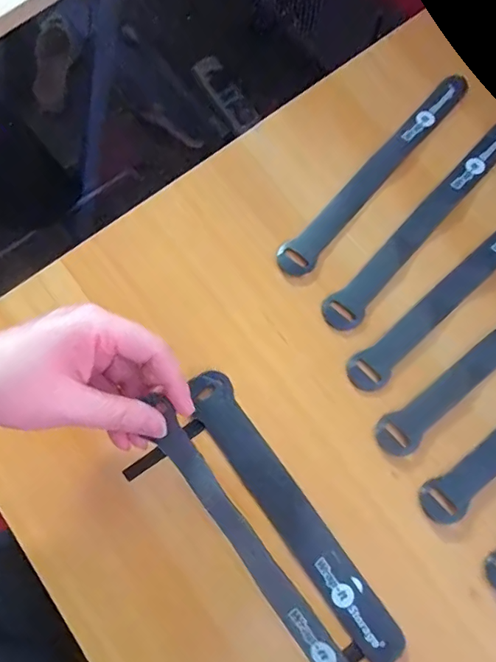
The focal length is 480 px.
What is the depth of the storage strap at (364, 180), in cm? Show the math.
Opposite edges: (466, 83), (283, 273)
True size ≈ 19.4 cm
Size in pixels = sqrt((466 - 283)^2 + (273 - 83)^2) = 264 px
Distance from the camera = focal length * true size / size in pixels = 480 * 19.4 / 264 = 35.3 cm
